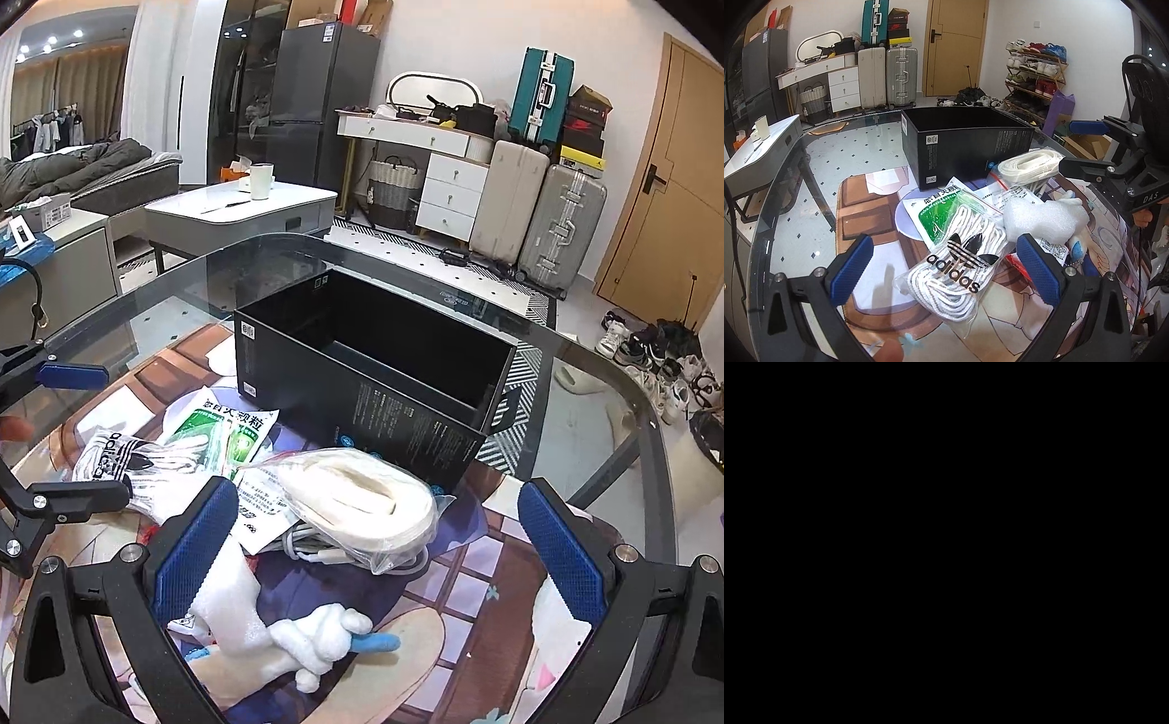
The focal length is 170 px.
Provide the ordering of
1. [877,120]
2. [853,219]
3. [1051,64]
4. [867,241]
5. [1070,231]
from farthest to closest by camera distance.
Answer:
[1051,64]
[877,120]
[853,219]
[1070,231]
[867,241]

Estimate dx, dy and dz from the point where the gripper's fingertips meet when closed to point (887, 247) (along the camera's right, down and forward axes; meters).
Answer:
(-0.056, 0.024, 0.019)

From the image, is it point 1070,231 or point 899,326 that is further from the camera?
point 1070,231

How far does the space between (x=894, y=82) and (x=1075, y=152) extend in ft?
5.956

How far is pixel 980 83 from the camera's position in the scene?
2.275 metres

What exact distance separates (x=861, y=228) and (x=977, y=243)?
4.67 inches

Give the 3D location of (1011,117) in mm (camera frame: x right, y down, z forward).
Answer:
(110, -113, 256)

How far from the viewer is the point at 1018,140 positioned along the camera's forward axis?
220mm

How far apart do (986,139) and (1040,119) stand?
152.8 cm

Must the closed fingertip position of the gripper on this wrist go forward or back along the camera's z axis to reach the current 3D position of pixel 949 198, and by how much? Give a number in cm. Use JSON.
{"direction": "forward", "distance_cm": 5.3}

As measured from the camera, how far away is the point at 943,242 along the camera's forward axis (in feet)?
0.435

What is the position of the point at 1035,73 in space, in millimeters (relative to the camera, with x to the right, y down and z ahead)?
(832, -1038, 1174)

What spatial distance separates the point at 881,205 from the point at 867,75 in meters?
1.807

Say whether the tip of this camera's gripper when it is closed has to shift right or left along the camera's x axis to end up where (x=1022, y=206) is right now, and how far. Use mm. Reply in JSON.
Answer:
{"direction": "right", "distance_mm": 67}

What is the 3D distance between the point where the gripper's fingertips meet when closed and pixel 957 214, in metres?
0.032

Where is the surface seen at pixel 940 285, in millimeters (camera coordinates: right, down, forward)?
(-4, 71, 106)

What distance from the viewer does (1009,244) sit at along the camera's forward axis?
5.32 inches

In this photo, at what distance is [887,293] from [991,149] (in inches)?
7.82

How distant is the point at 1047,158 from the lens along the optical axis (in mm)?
180

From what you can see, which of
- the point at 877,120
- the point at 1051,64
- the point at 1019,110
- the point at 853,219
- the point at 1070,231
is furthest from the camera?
the point at 1019,110

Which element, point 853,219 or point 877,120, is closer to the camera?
point 853,219

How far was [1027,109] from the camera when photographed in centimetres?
144.7

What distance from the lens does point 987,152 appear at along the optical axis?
212 mm

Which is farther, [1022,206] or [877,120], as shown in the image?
[877,120]

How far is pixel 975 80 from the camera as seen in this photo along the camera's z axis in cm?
225.8

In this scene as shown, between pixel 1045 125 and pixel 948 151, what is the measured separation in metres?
1.498

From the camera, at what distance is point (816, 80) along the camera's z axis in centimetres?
118.9
